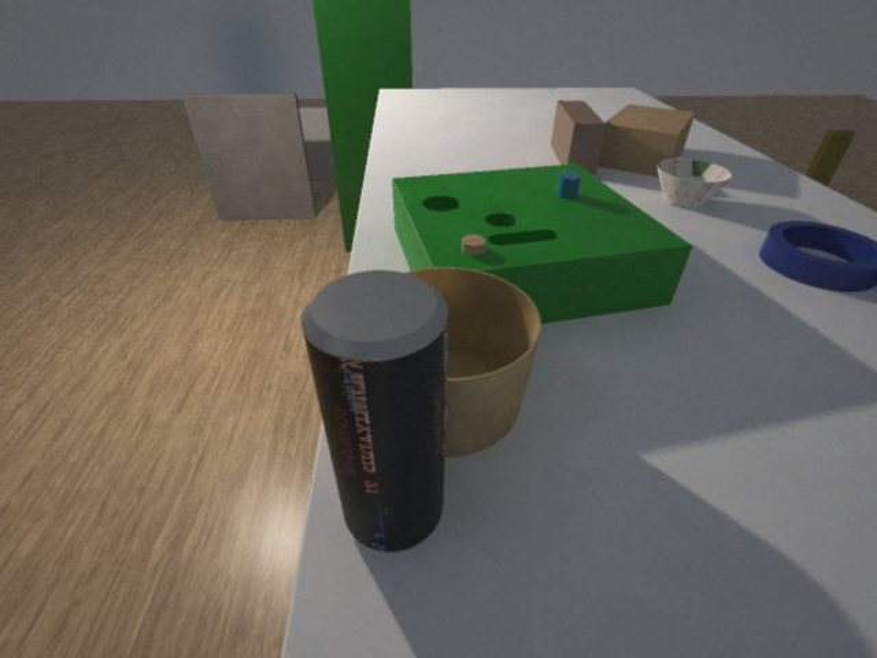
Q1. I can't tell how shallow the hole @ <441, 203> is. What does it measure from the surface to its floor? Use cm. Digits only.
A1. 1.1

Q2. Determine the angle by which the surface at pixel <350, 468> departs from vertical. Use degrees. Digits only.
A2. 0

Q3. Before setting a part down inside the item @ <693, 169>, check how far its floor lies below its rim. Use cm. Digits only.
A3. 3.8

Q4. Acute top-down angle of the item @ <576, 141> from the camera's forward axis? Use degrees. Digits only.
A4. 2

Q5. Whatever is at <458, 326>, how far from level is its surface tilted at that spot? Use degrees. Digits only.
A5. 86

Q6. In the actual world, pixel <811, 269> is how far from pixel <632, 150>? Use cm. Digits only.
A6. 30.8

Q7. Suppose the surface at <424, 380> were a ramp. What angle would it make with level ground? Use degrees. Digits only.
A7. 90

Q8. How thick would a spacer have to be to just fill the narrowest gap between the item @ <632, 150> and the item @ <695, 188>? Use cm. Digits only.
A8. 4.0

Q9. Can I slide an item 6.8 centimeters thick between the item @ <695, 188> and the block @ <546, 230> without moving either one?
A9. yes

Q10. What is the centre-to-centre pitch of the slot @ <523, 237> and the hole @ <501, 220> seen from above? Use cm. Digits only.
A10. 3.6

